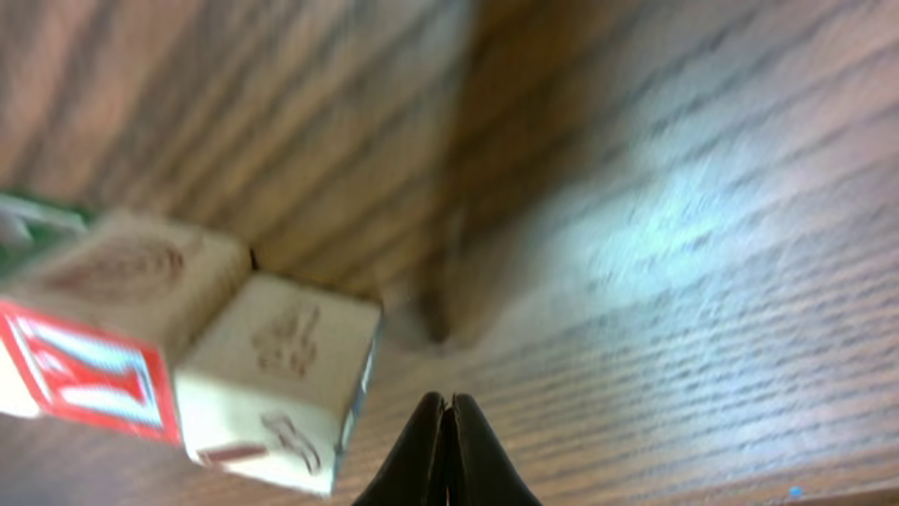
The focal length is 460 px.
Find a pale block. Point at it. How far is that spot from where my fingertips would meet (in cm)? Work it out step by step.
Where the fingertips would meet: pixel (444, 418), depth ≈ 9.5 cm
Pale block: pixel (273, 371), depth ≈ 8.2 cm
Ahead = object depth - fingertip depth = 8.2 - 9.5 = -1.3 cm
Right of the fingertips ≈ -3.1 cm
Down from the fingertips ≈ -1.3 cm
Straight-line distance = sqrt(ahead^2 + right^2 + down^2) = sqrt((-1.3)^2 + (-3.1)^2 + (-1.3)^2) = 3.6 cm
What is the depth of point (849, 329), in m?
0.090
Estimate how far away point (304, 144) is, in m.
0.083
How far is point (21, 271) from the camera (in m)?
0.080
